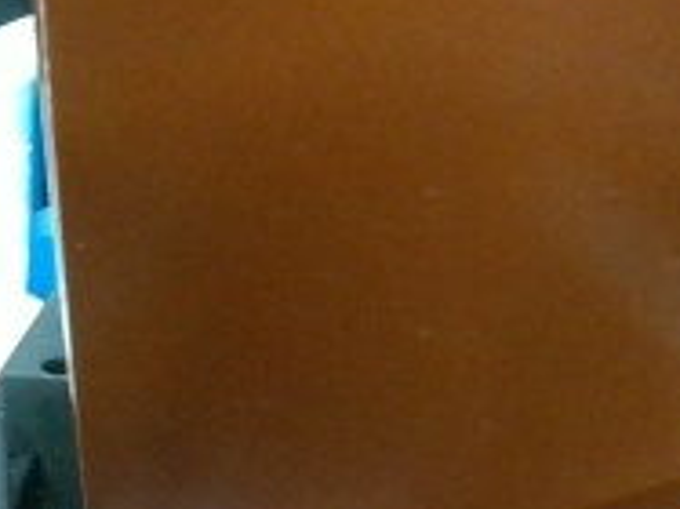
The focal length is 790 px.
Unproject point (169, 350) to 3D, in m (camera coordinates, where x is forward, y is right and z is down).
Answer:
(0.062, -0.014, 0.008)

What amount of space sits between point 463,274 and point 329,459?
2.1 cm

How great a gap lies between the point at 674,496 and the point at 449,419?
2.4cm

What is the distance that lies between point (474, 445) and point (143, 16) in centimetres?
4.4

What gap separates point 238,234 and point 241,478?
0.080 ft

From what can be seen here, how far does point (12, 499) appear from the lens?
7.0 cm

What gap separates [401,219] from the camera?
0.188ft

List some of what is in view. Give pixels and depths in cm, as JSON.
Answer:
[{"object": "brown box", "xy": [460, 263], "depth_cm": 5.9}]

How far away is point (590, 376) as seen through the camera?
0.065 metres

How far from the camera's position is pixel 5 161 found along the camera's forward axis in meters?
0.387

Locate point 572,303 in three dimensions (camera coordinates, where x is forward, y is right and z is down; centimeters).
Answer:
(6.2, 1.8, 0.4)

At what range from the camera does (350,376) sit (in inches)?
2.52

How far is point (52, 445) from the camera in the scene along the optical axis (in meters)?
0.077

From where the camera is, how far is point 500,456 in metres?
0.069

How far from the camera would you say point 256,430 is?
0.218ft
